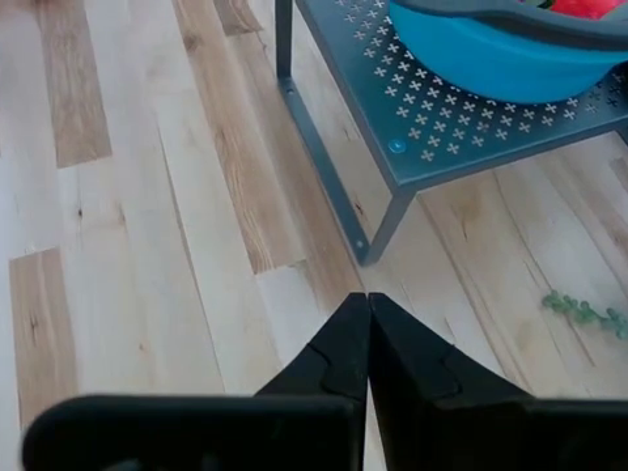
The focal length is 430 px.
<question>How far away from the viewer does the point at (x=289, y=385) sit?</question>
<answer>6.1 cm</answer>
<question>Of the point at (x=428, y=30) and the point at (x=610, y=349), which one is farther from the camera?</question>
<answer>the point at (x=610, y=349)</answer>
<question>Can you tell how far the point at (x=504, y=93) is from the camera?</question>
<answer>22.5 cm</answer>
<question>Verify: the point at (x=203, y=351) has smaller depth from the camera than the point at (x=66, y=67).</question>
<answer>yes</answer>
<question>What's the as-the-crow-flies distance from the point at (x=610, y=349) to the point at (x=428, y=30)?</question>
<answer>28.5 cm</answer>
